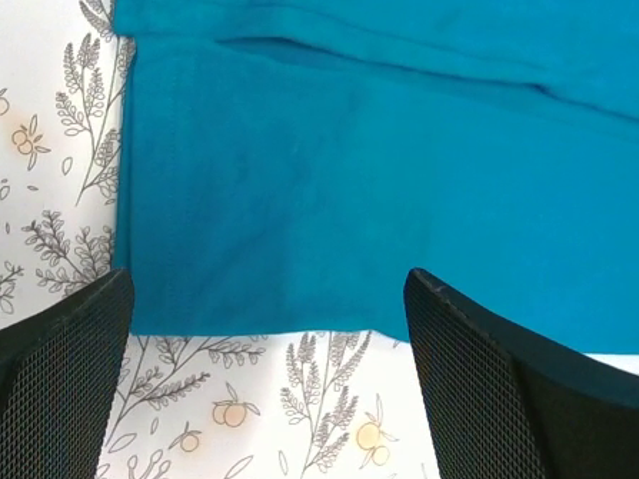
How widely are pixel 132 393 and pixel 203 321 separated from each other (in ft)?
0.128

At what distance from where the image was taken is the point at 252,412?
228mm

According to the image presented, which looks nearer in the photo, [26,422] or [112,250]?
[26,422]

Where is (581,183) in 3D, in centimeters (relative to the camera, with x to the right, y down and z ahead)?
(12.1, -2.6, 26.9)

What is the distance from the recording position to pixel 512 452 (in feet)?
0.289

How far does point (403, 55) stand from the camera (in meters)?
0.235

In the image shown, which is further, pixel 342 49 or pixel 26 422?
pixel 342 49

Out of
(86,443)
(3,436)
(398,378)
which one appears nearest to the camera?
(3,436)

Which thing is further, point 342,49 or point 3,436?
point 342,49

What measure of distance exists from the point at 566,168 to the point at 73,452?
0.784 feet

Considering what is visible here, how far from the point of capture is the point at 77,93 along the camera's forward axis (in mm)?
196

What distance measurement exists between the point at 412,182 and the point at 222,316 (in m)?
0.097

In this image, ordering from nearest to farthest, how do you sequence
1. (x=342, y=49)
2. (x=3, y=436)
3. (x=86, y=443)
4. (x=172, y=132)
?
(x=3, y=436) < (x=86, y=443) < (x=172, y=132) < (x=342, y=49)

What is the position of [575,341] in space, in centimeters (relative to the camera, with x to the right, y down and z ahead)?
(11.7, 4.6, 27.1)

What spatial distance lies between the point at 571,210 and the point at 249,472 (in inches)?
7.23

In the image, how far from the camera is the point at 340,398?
0.240 m

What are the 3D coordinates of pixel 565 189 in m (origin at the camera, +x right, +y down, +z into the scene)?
(0.112, -0.023, 0.266)

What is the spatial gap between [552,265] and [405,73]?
0.365ft

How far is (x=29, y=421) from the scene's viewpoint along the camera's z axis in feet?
0.281

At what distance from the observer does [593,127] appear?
0.886 feet

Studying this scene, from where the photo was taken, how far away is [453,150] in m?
0.247

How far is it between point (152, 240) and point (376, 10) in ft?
0.428

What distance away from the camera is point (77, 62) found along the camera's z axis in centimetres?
19.5
